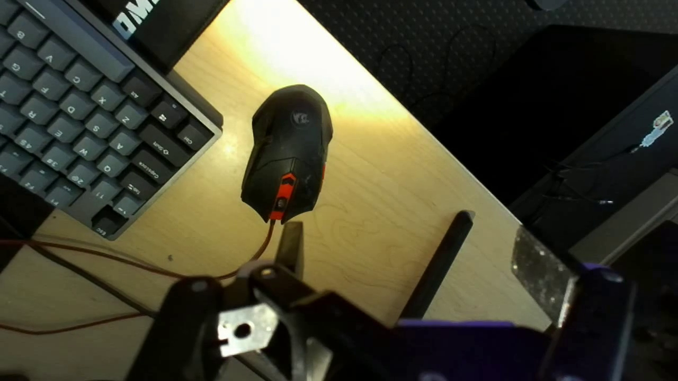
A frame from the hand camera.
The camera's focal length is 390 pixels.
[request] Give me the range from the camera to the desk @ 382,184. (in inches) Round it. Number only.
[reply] 15
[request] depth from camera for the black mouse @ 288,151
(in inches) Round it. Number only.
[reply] 12
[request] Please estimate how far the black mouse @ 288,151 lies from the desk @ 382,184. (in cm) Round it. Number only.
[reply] 12
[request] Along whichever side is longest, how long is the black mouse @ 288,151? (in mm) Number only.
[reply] 118
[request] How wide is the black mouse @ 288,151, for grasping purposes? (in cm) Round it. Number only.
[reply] 6
